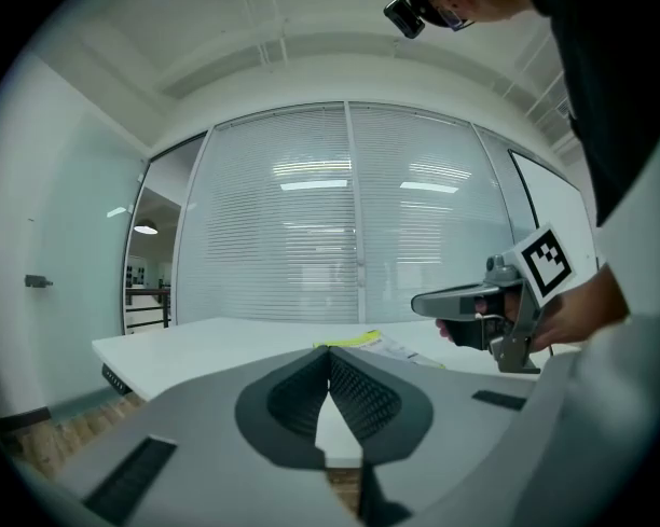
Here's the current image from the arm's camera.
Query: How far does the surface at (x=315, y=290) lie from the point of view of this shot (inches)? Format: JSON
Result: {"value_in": 29.0}
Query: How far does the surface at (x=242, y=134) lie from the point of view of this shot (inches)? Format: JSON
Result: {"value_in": 35.2}
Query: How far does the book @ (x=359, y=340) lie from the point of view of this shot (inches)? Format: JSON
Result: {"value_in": 16.4}
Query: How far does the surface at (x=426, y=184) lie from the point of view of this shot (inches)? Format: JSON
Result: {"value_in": 30.8}
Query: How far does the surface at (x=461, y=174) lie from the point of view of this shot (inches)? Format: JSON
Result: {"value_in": 30.8}
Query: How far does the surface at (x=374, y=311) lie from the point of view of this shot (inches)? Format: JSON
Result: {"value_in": 28.2}
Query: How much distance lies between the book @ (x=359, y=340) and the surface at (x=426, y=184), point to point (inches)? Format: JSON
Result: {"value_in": 34.2}
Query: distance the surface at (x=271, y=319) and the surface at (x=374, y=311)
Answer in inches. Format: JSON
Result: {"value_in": 19.1}
